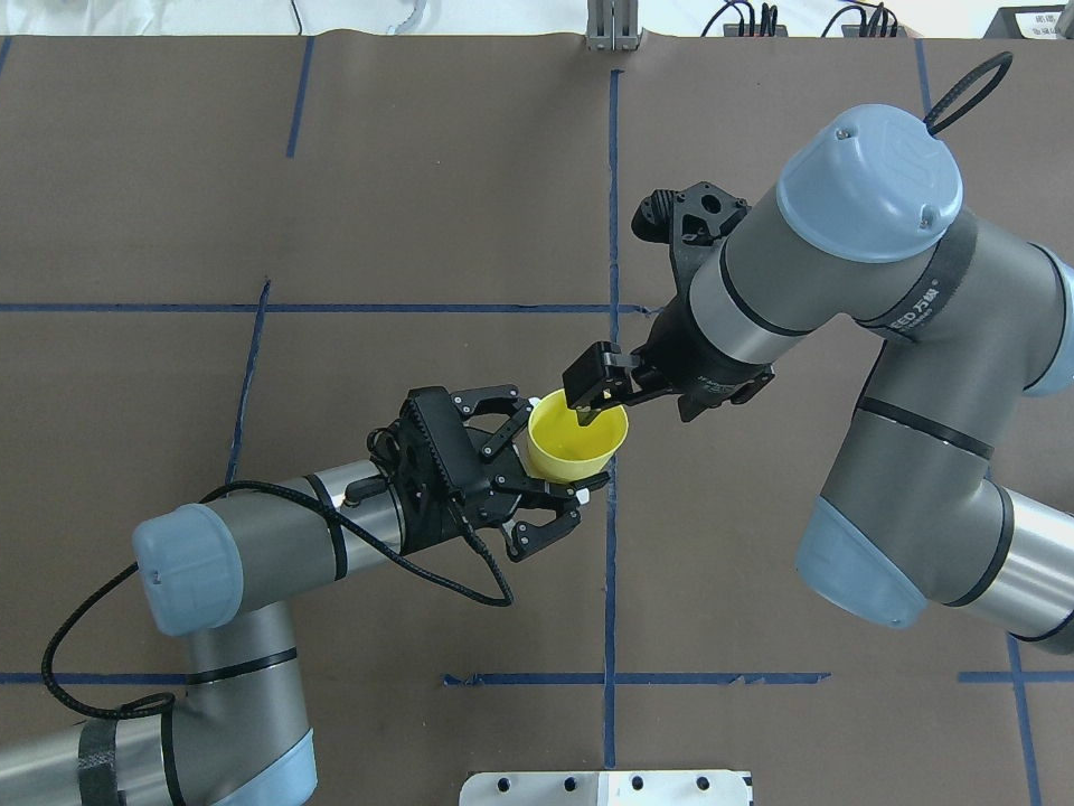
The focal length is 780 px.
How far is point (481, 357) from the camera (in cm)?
87.6
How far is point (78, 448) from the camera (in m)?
0.83
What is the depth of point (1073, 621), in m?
0.42
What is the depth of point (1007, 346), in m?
0.40
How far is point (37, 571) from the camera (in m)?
0.79
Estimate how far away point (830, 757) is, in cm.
73.3
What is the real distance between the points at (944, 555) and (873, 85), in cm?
79.7
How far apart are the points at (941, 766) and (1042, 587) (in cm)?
40.7
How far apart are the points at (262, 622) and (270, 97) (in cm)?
72.4
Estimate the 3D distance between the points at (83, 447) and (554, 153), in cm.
62.0
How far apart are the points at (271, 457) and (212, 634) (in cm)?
31.1
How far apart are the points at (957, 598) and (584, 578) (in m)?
0.43
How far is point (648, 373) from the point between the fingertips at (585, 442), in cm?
15.2
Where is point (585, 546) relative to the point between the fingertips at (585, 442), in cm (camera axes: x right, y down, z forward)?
-0.8, 11.3, 13.3
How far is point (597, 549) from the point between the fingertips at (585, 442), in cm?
17.6
